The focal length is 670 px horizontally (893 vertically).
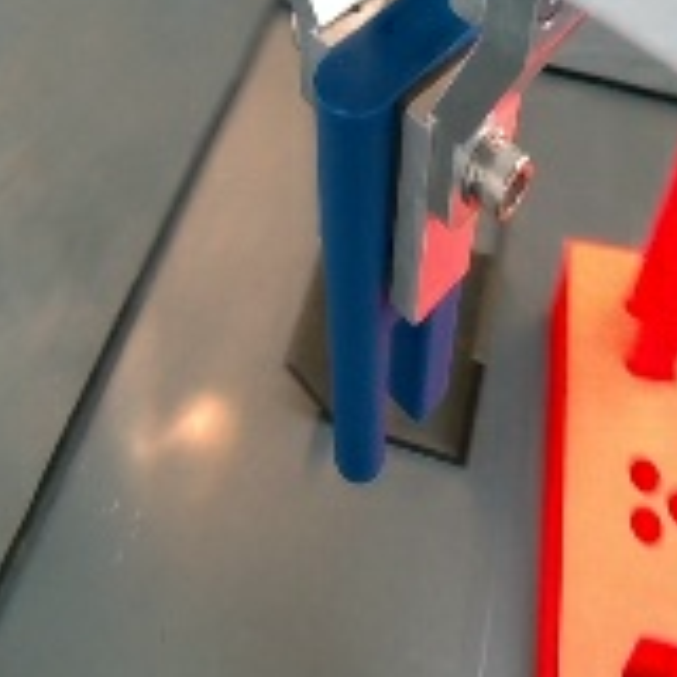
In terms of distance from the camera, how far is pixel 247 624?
1.101 ft

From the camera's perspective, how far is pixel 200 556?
1.161ft

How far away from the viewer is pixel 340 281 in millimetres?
139

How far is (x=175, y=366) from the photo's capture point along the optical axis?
1.354ft

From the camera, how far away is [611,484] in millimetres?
311

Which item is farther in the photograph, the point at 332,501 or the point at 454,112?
the point at 332,501

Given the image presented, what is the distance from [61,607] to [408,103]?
307mm

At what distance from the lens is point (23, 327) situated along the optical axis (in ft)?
1.24

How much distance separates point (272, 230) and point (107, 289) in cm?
11.4

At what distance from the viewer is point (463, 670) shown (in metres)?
0.32

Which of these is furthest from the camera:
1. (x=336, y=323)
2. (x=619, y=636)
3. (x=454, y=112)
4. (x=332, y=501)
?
(x=332, y=501)

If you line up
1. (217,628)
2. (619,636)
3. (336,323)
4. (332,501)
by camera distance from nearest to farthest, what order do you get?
(336,323), (619,636), (217,628), (332,501)

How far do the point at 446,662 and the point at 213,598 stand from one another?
0.400ft

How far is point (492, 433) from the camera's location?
384 mm

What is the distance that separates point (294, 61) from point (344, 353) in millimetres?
436

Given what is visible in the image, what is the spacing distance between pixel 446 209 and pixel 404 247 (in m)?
0.01

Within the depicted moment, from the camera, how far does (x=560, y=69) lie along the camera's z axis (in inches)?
21.13

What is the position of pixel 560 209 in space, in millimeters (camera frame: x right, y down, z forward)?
(156, -68, 467)

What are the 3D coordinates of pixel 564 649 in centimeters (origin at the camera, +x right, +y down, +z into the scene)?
(9.6, 9.9, 27.6)

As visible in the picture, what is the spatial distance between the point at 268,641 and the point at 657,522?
7.61 inches

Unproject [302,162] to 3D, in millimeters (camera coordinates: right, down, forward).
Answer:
(-26, -97, 495)

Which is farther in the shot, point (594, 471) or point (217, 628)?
point (217, 628)

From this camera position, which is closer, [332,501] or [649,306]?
[649,306]
